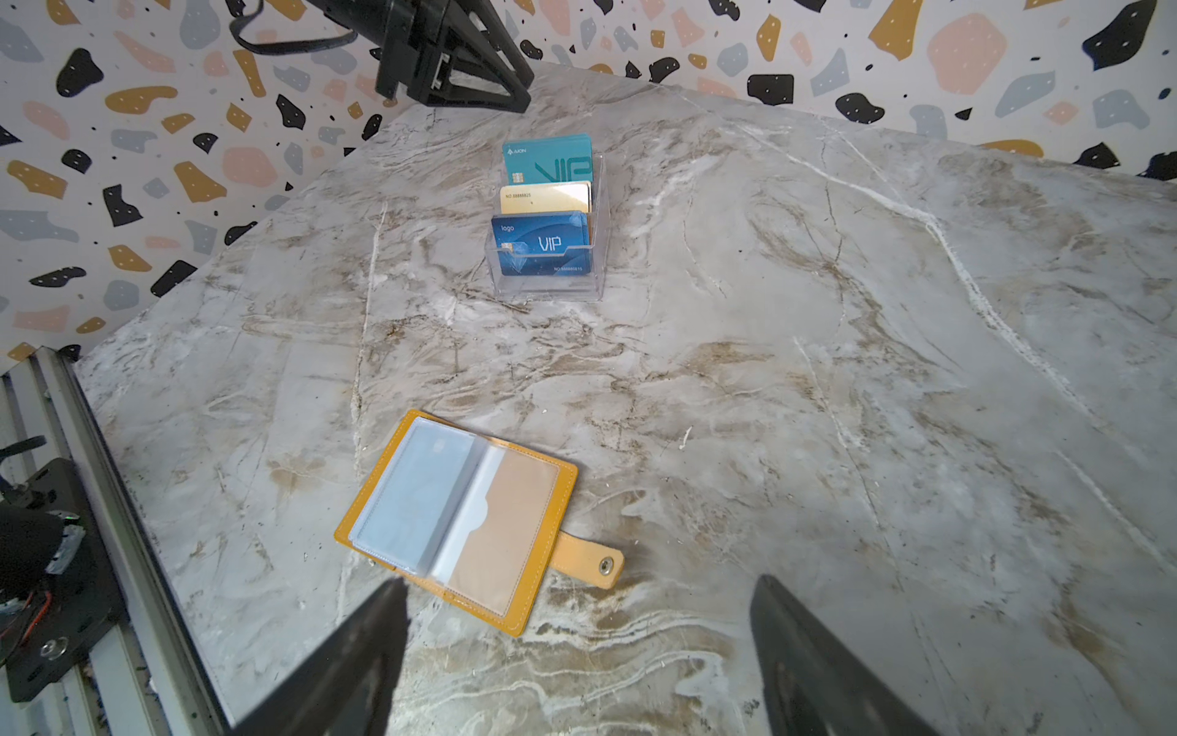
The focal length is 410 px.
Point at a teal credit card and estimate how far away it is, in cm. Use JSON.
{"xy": [545, 159], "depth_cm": 39.0}
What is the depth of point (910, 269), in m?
0.336
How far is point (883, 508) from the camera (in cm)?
25.3
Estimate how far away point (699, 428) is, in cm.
30.0
